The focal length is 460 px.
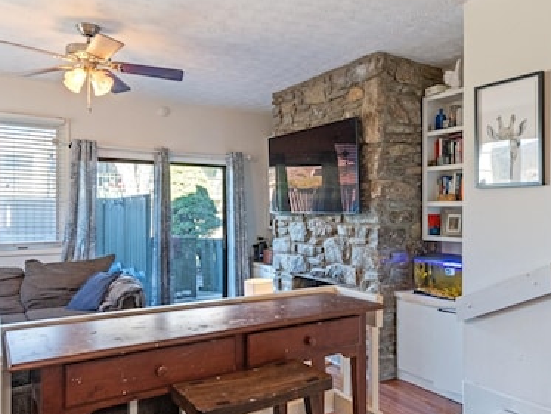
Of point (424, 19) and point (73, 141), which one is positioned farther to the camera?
point (73, 141)

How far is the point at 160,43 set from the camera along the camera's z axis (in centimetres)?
362

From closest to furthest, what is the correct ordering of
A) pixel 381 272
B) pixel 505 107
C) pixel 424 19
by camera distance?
pixel 505 107
pixel 424 19
pixel 381 272

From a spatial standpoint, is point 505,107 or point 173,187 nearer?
point 505,107

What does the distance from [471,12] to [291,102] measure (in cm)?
239

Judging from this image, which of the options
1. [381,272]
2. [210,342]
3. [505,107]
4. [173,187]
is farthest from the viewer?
[173,187]

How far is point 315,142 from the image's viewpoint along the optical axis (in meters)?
4.38

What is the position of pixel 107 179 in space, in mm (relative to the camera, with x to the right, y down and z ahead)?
(-1868, -310, 5306)

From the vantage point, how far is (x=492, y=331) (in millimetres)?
2666

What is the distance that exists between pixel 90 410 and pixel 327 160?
3.16 metres

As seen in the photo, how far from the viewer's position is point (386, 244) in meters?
3.80

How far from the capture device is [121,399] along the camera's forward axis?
1.50 metres

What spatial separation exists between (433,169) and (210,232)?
10.2ft

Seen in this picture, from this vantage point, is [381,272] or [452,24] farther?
[381,272]

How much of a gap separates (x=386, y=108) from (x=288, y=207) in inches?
60.9

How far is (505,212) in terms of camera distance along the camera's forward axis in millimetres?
2569

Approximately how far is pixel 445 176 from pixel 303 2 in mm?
1960

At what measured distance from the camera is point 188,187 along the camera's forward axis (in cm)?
583

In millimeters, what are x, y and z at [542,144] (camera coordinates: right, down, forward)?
(1419, -333, 2345)

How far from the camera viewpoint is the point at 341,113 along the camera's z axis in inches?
165

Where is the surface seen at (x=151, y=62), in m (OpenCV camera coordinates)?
(-1.07, -1.26, 4.09)

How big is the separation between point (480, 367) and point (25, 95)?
4769 mm

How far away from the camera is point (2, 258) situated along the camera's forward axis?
4.69 meters
